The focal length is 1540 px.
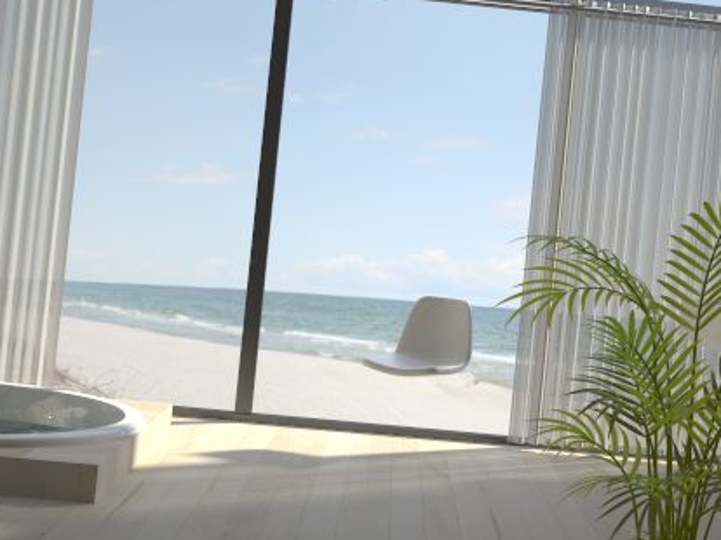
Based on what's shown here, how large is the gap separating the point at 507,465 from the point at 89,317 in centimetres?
1114

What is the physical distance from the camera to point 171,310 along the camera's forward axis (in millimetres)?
17370

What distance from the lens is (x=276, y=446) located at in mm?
6597

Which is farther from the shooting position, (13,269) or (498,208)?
(498,208)

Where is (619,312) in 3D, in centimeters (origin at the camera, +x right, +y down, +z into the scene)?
(120, 20, 710)

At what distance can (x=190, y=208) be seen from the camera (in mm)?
17338

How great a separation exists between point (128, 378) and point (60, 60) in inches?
412

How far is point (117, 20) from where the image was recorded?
17047 millimetres

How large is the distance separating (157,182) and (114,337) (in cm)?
176

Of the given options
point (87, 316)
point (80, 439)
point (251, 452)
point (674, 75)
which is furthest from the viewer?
point (87, 316)

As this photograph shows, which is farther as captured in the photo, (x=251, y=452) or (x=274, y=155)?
(x=274, y=155)

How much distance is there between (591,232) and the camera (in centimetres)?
711

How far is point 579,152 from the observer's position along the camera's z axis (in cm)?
707

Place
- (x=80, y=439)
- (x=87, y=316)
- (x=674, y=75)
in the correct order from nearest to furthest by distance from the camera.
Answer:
(x=80, y=439), (x=674, y=75), (x=87, y=316)

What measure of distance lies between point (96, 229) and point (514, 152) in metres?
4.70

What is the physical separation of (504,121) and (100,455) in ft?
41.2

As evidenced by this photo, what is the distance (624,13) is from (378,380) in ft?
35.6

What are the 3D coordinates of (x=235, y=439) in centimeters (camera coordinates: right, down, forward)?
(-53, 72, 669)

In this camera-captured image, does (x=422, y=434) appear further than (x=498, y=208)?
No

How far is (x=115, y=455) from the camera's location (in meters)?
5.39

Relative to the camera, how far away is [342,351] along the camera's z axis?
57.6 feet

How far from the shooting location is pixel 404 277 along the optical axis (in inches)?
689

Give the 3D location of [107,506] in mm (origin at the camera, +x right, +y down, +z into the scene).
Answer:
(-805, 751, 5066)
